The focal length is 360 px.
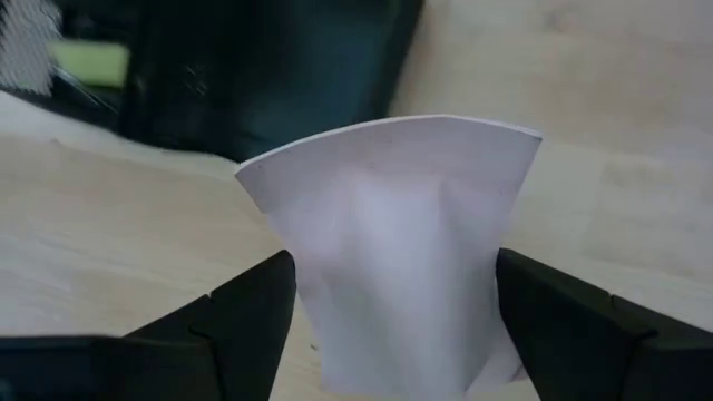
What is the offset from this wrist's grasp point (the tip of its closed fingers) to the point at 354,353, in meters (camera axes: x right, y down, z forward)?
(-0.012, 0.029, 0.004)

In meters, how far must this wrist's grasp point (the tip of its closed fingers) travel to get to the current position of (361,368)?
0.04

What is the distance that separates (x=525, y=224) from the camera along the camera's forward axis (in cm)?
16.7

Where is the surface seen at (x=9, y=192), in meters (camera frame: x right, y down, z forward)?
(-0.233, -0.007, 0.239)

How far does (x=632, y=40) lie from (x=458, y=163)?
0.12 meters

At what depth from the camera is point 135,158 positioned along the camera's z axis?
214 mm

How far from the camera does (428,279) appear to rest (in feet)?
0.34

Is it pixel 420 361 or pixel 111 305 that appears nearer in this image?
pixel 420 361

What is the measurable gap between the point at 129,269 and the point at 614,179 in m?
0.27

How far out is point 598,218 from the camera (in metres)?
0.16

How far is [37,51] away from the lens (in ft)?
0.61

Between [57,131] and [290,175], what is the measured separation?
8.48 inches

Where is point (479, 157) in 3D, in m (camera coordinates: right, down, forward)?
(0.033, -0.012, 0.098)

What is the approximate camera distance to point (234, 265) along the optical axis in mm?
204

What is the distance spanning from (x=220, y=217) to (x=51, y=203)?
0.408 feet

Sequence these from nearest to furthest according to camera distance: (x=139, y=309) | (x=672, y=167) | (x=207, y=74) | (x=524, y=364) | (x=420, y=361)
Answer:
(x=524, y=364) → (x=420, y=361) → (x=672, y=167) → (x=207, y=74) → (x=139, y=309)

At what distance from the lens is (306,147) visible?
98mm

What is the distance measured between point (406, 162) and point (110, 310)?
228 millimetres

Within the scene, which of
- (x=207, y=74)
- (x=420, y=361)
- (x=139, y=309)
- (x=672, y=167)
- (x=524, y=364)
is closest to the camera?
(x=524, y=364)

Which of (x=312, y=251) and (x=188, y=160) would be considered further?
(x=188, y=160)

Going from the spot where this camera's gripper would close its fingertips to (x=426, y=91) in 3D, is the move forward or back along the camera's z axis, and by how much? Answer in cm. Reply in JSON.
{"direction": "forward", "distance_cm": 6.3}

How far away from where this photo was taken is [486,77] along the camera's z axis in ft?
0.54

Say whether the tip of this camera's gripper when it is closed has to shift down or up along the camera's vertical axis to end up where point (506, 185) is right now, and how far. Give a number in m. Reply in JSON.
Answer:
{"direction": "up", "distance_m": 0.023}

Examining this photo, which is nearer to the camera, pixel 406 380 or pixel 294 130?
pixel 406 380

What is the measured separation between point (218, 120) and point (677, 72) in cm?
21.3

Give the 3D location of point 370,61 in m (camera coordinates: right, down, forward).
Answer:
(0.006, -0.068, 0.173)

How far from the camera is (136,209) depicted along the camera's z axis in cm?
21.7
